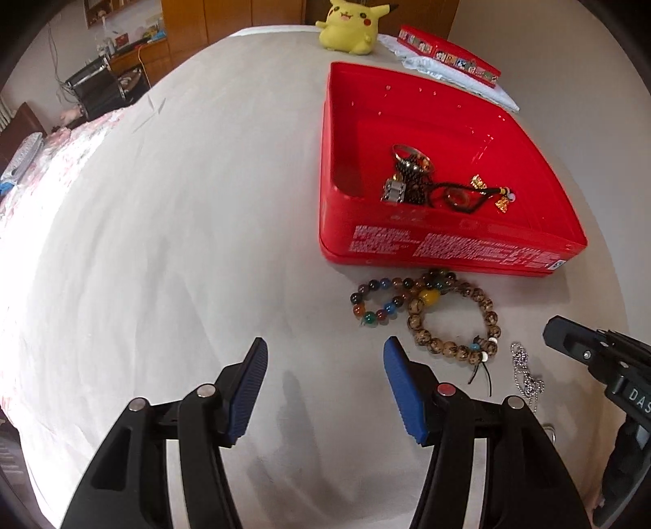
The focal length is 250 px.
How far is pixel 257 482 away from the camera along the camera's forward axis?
0.111 m

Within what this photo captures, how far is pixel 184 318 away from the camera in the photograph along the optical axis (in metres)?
0.150

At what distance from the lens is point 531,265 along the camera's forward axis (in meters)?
0.166

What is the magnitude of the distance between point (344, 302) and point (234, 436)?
4.51 inches

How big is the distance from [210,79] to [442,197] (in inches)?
16.67

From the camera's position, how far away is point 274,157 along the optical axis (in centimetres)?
21.4

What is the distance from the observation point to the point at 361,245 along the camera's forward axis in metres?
0.152

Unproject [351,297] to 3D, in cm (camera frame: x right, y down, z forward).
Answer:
(1.7, 1.4, 16.3)

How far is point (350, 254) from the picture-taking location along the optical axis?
16.1 cm

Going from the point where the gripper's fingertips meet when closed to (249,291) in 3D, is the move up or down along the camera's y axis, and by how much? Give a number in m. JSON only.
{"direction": "up", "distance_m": 0.025}

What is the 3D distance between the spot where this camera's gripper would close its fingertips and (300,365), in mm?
29

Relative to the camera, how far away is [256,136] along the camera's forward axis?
0.227 m

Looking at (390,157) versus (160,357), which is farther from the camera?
(390,157)

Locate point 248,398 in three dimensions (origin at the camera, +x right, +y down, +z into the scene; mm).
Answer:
(-30, 46, 84)

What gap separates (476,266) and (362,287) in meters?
0.095

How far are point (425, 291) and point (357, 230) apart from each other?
0.069 meters

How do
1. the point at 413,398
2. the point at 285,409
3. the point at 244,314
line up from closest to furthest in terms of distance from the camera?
the point at 413,398
the point at 285,409
the point at 244,314

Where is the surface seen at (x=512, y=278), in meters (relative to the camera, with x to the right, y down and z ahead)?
(0.174, 0.002, 0.186)

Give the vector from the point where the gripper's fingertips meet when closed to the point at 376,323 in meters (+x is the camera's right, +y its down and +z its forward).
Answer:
(0.034, -0.004, 0.030)

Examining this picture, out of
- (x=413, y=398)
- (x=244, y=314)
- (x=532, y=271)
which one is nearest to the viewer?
(x=413, y=398)

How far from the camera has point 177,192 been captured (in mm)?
192

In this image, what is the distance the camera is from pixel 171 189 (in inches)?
7.60

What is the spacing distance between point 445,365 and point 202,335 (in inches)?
6.52

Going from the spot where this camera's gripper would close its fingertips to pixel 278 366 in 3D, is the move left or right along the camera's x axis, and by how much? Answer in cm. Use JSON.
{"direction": "left", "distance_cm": 2.9}

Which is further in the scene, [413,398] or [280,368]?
[280,368]

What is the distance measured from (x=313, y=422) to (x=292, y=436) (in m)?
0.016

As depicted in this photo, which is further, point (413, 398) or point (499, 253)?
point (499, 253)
